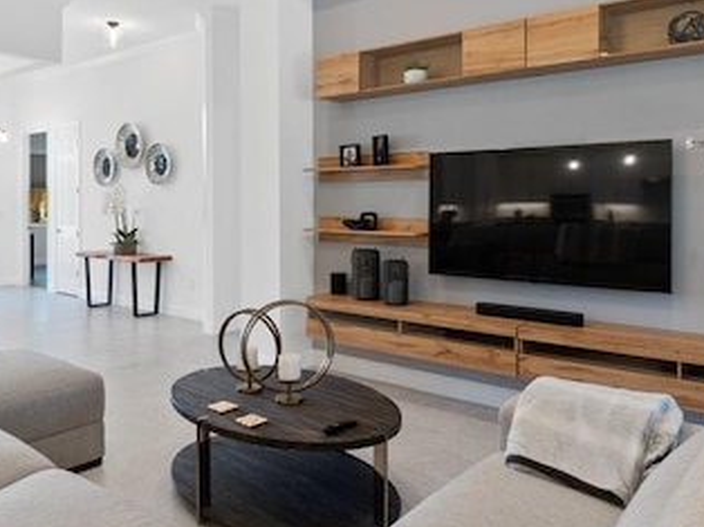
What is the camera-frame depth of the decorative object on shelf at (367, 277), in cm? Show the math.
Opposite edges: (365, 247), (365, 301)
Real size across the line of sight: about 37.0 cm
Size in pixels = 301 - 247 = 54 px
Focal length: about 630 px
Distance from the camera = focal length * real size / size in pixels = 630 * 37.0 / 54 = 431.7 cm
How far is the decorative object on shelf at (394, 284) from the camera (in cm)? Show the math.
Opposite edges: (395, 258), (395, 305)
Real size across the line of sight: about 31.7 cm
Size in pixels = 305 - 258 = 47 px
Distance from the camera = focal length * real size / size in pixels = 630 * 31.7 / 47 = 424.9 cm
